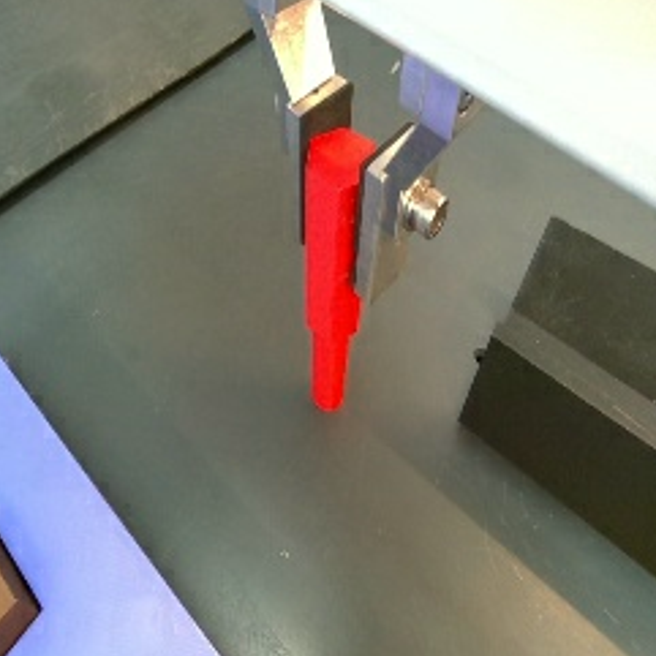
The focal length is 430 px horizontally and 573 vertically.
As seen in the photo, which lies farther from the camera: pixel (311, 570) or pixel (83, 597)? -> That's pixel (311, 570).
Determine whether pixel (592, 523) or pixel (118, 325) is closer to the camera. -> Pixel (592, 523) is closest.
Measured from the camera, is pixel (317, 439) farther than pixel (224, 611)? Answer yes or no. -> Yes.
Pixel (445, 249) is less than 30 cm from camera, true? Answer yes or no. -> Yes.
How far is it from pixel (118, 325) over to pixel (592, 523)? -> About 23 cm apart.
